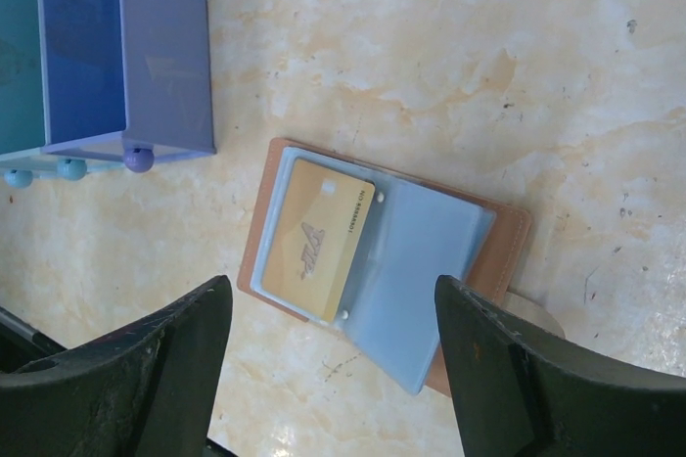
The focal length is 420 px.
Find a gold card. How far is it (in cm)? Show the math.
Pixel: (328, 198)
Edges: (294, 304), (336, 171)
Size in the image = √((336 - 294)² + (304 - 171)²) = 139 px
True size ≈ 8.5 cm
Depth = focal length × true size / size in the image = 420 × 8.5 / 139 = 25.7 cm
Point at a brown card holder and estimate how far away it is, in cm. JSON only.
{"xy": [495, 263], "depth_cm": 21.6}
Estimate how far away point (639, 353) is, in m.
0.19
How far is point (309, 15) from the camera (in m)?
0.26
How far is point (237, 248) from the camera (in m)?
0.29
